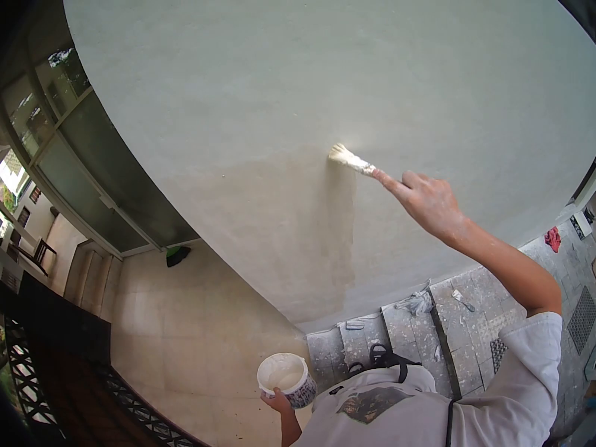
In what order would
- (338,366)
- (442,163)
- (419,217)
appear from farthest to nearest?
1. (338,366)
2. (442,163)
3. (419,217)

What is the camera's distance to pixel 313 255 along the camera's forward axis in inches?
26.44

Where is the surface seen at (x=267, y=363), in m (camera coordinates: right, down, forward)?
(-0.126, 0.545, 0.771)

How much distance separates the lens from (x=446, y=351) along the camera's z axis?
3.381ft

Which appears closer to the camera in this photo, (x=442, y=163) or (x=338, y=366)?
(x=442, y=163)

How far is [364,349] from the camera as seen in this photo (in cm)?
137.9

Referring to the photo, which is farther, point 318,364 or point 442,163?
point 318,364

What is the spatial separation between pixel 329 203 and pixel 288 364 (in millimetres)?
714

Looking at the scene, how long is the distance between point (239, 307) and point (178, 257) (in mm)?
1205

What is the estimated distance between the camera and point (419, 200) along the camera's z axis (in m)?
0.270

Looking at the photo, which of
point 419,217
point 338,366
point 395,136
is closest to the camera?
point 419,217

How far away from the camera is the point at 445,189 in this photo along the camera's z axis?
0.265 metres

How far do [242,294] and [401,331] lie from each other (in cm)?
161.3

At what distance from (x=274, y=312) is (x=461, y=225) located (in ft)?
6.863

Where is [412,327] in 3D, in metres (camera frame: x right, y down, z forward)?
(0.732, 0.680, 1.241)

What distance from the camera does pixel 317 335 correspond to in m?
1.697

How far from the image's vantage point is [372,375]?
499 mm

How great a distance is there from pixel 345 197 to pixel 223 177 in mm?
259

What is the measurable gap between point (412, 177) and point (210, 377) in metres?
2.653

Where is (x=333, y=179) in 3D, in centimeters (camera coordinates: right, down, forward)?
(7.0, -8.7, 44.2)

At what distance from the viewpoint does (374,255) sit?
2.465 ft

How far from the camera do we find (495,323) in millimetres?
956

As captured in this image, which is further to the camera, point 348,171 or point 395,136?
point 348,171
